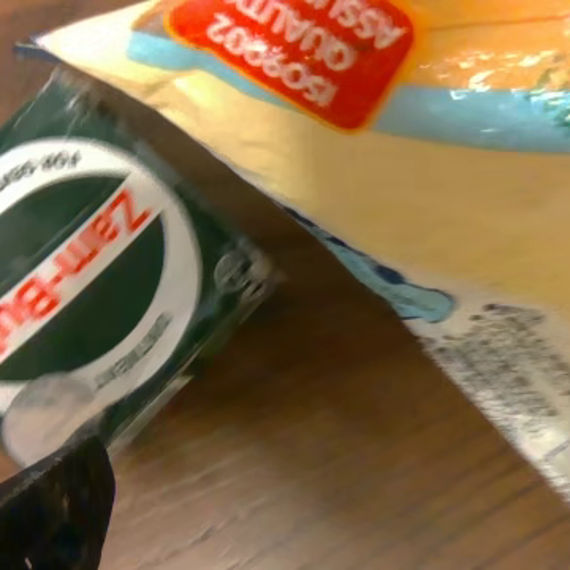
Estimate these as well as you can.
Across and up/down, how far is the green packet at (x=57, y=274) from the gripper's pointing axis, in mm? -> Go 62mm left and 29mm up.
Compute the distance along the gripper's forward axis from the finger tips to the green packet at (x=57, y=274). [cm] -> About 2.4cm along the axis.
